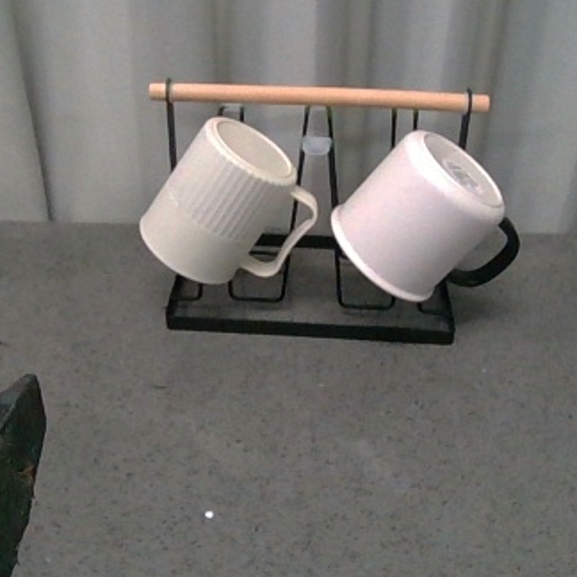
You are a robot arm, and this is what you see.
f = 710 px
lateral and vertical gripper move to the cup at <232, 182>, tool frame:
Left 3.0 cm / down 14.3 cm
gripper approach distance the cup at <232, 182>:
36.3 cm
